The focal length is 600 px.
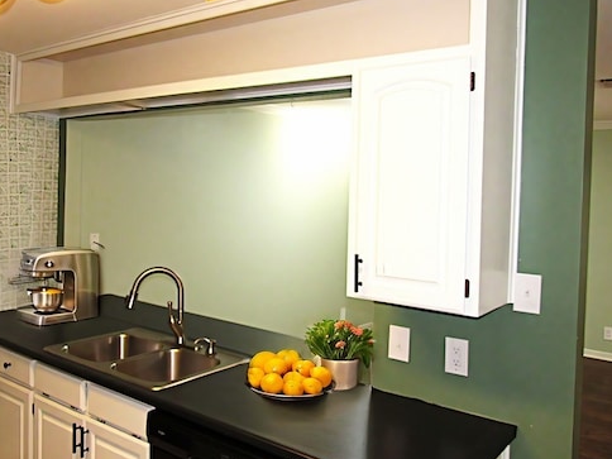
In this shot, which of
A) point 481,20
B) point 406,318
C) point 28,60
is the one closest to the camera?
point 481,20

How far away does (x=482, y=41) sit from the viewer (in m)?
1.71

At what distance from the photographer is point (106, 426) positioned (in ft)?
7.91

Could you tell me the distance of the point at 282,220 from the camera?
9.31 feet

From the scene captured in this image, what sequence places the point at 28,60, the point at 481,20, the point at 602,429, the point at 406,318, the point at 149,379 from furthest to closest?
1. the point at 602,429
2. the point at 28,60
3. the point at 149,379
4. the point at 406,318
5. the point at 481,20

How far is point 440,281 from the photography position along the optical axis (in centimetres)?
180

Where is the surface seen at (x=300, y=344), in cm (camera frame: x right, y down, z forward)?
(-3, 50, 266)

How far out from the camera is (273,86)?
2412mm

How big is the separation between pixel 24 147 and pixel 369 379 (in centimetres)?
239

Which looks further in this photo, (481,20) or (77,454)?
(77,454)

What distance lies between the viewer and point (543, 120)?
6.35 ft

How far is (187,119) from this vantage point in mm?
3129

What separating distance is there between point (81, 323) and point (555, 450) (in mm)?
2372

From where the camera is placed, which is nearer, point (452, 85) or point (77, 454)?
point (452, 85)

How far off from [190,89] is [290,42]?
448mm

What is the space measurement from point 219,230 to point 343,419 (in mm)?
1294

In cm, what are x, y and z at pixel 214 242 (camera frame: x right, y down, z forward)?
(-47, 6, 306)

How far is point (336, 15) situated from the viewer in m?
2.27

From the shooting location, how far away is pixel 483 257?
1.79 meters

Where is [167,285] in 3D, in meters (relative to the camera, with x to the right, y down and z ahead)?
(-0.76, 0.30, 3.29)

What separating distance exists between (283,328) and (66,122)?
1.91 meters

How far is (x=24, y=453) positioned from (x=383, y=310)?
183 centimetres

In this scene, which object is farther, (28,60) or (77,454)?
(28,60)
